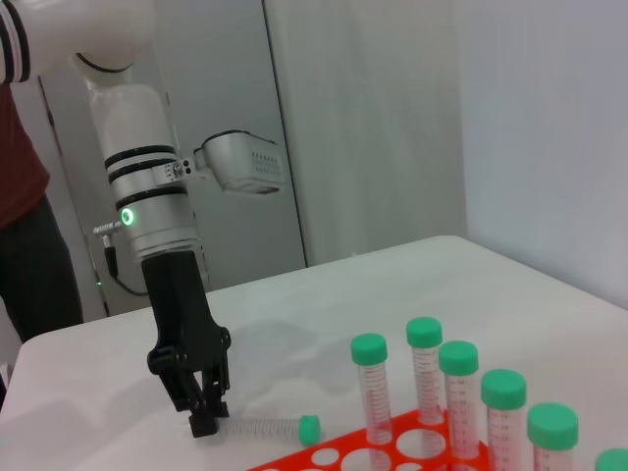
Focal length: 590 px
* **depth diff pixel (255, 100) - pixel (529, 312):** 64.0 inches
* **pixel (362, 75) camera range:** 61.9 inches
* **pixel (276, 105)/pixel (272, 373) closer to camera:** pixel (272, 373)
